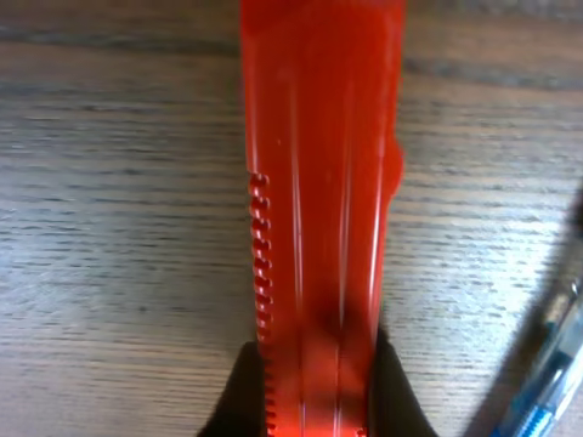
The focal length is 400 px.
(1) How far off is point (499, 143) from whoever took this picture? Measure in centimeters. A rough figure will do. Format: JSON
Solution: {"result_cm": 7}
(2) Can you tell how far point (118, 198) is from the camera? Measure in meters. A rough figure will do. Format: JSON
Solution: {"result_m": 0.08}
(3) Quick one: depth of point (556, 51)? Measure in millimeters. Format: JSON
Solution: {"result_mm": 61}
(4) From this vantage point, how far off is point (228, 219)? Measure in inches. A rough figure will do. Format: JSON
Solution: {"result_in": 3}
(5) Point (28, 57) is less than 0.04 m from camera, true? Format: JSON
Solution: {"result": false}
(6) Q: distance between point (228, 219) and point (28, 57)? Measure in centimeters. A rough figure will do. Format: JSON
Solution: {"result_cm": 4}
